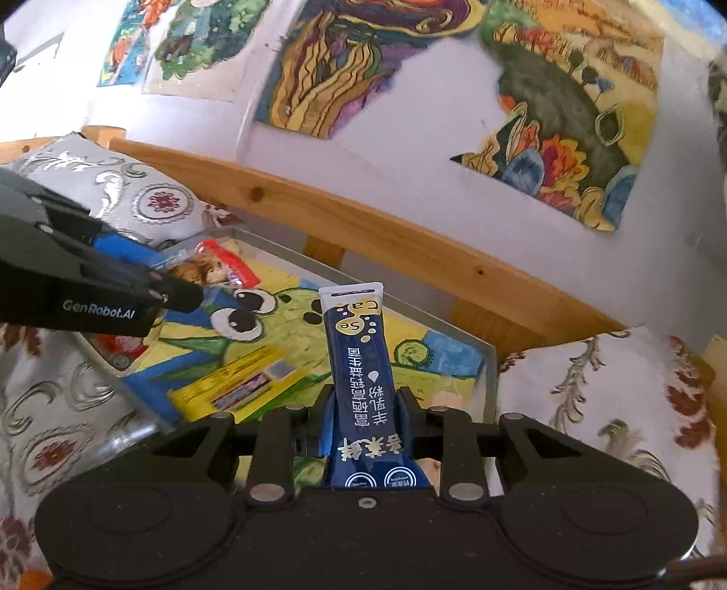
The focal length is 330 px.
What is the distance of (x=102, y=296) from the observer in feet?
0.292

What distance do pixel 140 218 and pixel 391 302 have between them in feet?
0.993

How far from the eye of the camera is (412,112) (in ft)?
1.245

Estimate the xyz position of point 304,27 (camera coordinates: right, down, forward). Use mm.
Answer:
(-93, -418, 362)

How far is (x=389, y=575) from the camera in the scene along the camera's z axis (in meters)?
0.038

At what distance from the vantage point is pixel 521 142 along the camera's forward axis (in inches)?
14.04

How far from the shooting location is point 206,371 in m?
0.253

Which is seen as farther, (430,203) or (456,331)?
(430,203)

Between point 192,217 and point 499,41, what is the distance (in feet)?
1.477

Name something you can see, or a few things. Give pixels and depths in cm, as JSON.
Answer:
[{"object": "dark blue stick sachet", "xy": [361, 363], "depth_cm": 15.0}, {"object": "flat yellow packet", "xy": [240, 386], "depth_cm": 23.6}]

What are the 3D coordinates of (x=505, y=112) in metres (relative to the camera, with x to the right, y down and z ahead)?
(0.172, -0.251, 0.348)

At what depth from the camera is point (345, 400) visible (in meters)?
0.134

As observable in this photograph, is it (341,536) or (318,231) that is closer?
(341,536)

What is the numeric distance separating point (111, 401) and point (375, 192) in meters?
0.383

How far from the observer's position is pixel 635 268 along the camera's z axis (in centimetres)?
35.7

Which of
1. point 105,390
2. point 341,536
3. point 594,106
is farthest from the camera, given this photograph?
point 594,106

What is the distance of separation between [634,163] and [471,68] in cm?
25.0

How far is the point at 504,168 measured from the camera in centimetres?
37.3
